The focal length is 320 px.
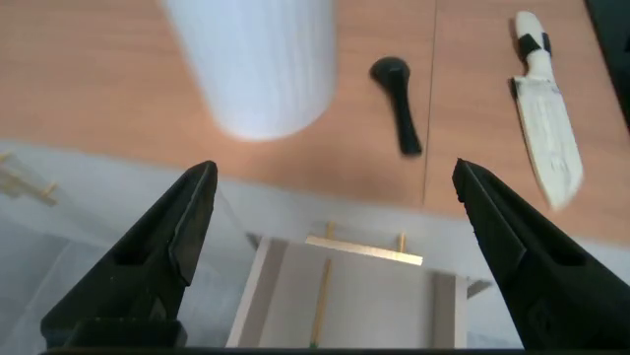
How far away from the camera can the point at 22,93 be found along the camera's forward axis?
436mm

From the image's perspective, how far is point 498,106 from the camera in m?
0.370

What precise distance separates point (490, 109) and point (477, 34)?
0.148m

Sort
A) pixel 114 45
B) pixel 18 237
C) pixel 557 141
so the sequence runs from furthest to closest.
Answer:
pixel 18 237 > pixel 114 45 > pixel 557 141

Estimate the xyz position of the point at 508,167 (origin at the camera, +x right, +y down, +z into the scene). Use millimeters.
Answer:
(198, -10, 326)

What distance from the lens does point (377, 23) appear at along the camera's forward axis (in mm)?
466

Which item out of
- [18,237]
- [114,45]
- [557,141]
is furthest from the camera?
[18,237]

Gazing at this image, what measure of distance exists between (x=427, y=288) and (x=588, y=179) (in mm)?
406

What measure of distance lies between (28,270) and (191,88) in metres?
1.066

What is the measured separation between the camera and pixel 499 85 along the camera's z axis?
1.277 ft

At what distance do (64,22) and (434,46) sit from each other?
59.3 centimetres

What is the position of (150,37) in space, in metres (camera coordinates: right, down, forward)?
(-0.251, -0.213, 0.489)

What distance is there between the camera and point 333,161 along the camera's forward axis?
342 millimetres

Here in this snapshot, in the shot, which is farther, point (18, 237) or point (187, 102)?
point (18, 237)

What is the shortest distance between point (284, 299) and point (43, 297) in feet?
3.253

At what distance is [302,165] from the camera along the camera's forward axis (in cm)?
34.2

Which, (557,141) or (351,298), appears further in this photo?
(351,298)

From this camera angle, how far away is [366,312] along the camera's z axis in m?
0.635

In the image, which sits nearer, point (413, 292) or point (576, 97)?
point (576, 97)

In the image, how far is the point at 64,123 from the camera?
398 mm

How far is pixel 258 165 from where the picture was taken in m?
0.345

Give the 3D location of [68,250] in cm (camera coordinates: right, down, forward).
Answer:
(-88.4, 26.7, 114.8)

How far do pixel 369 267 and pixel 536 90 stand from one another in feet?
1.490
